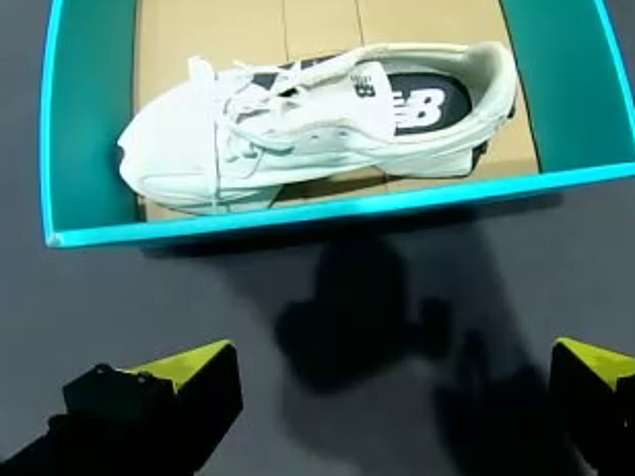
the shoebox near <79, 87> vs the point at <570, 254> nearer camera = shoebox near <79, 87>
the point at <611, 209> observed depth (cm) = 35
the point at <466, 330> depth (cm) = 35
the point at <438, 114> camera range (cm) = 30
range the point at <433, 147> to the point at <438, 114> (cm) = 6
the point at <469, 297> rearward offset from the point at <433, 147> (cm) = 9
